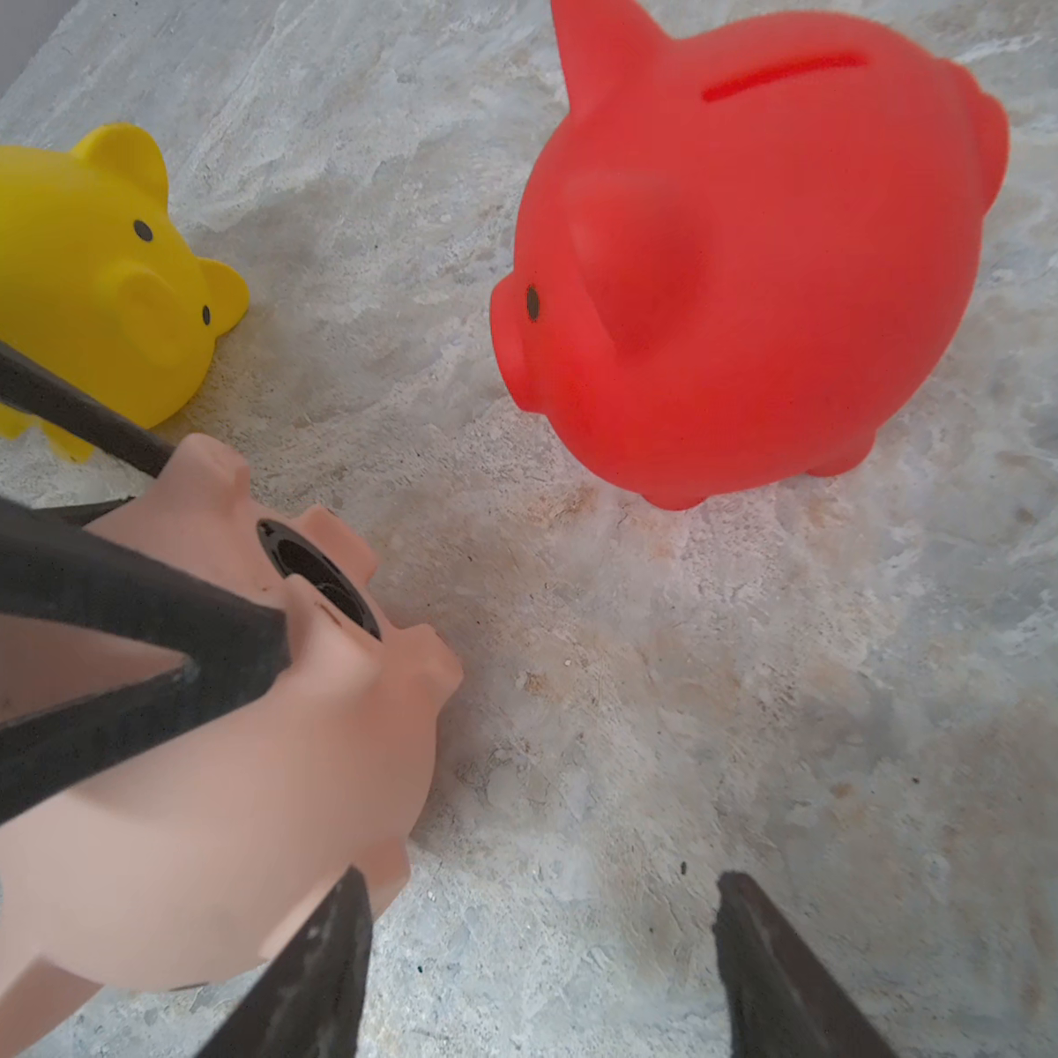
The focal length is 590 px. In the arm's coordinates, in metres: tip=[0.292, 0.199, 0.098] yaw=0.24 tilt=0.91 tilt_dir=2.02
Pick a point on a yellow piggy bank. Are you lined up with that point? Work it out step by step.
Yellow piggy bank: at (35, 236)
Where the gripper would land if lowered straight down: (622, 877)
Gap right in the picture ≈ -0.188 m
Gap up in the picture ≈ 0.192 m
Picture right, in the arm's axes = (cos(yaw), sin(yaw)) = (cos(0.24), sin(0.24)) = (0.971, 0.238)
Picture up, in the arm's axes = (-sin(yaw), cos(yaw)) = (-0.238, 0.971)
Move = gap right × picture right + gap up × picture up = -0.188 × (0.971, 0.238) + 0.192 × (-0.238, 0.971) = (-0.228, 0.142) m
Target = tip + move = (0.292, 0.199) + (-0.228, 0.142) = (0.064, 0.341) m
Length of the move = √((-0.228)² + 0.142²) = 0.269 m
Lined up (within 0.02 m)? 0.269 ≥ 0.02, so no
